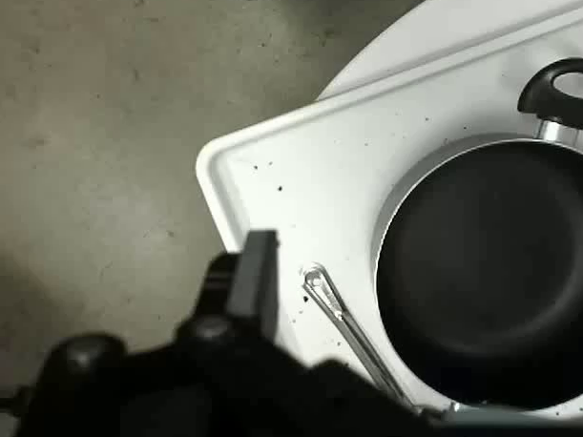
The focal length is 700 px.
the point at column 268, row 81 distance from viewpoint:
4.9 ft
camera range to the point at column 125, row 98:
5.0 ft
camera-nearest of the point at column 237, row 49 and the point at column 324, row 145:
the point at column 324, row 145
